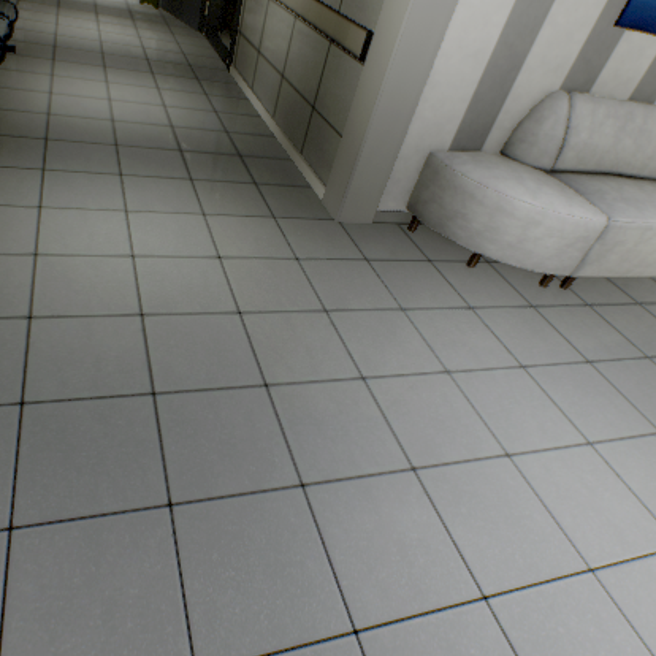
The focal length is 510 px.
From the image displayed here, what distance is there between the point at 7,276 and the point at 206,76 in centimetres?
421

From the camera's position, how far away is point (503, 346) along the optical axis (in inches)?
121

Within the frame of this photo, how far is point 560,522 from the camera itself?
7.32ft

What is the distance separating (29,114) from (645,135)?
4.66 metres

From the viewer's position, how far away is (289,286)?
292 cm

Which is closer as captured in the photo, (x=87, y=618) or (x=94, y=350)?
(x=87, y=618)

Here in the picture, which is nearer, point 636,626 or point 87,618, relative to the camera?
point 87,618

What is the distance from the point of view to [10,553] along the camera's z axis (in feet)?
4.77

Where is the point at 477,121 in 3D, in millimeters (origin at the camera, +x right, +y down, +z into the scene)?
(1001, -1426, 3583)

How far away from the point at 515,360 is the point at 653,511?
0.90 meters

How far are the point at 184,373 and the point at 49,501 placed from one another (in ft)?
2.47

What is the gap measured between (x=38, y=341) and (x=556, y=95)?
356 cm

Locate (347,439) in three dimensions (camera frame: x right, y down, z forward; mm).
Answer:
(68, 467, 2201)

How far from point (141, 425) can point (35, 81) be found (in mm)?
3958

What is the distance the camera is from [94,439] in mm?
1816

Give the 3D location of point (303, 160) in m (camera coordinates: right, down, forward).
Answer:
(-0.22, -1.39, 4.14)

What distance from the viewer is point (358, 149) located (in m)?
3.36

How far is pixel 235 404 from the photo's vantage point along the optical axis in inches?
84.6

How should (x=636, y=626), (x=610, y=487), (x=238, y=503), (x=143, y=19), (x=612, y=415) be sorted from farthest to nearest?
(x=143, y=19)
(x=612, y=415)
(x=610, y=487)
(x=636, y=626)
(x=238, y=503)

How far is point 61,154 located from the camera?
10.9 feet

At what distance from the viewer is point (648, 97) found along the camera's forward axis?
4.03m

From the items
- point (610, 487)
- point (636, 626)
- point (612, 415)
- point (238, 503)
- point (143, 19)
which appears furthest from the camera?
point (143, 19)

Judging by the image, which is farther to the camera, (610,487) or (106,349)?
(610,487)
